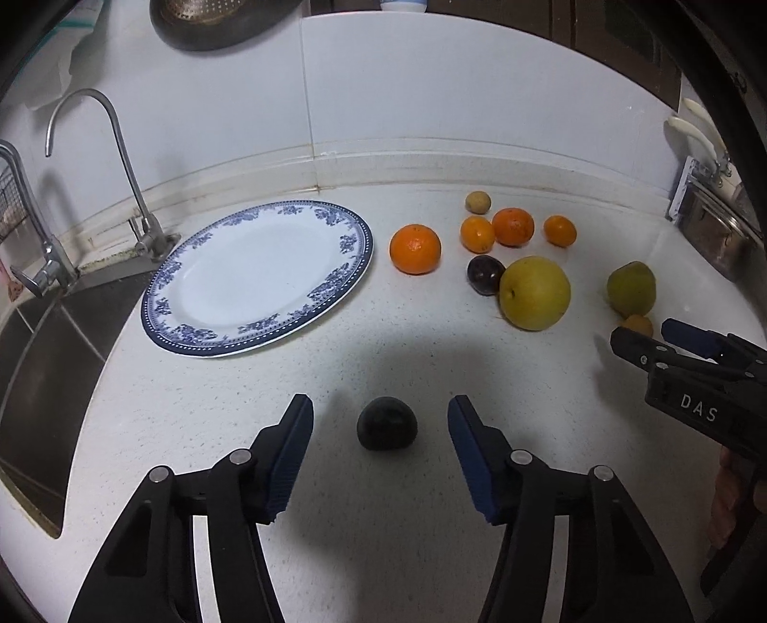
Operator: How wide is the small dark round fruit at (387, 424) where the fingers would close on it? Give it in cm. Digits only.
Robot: 2.7
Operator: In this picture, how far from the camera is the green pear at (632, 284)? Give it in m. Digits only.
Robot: 0.166
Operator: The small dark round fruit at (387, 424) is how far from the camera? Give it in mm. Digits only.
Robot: 125
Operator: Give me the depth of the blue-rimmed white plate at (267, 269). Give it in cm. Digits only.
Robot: 23.5
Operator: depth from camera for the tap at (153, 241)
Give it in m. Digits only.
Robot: 0.278
